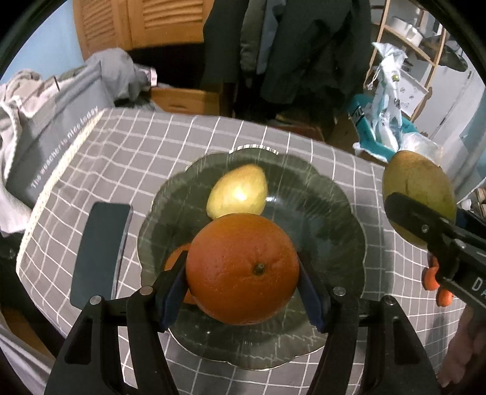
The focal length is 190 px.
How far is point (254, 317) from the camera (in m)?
0.079
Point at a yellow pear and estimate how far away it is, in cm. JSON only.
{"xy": [238, 191], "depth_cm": 18.8}
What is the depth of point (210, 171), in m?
0.222
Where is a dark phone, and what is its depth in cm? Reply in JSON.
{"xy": [100, 249], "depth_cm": 18.5}
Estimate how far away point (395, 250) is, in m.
0.202
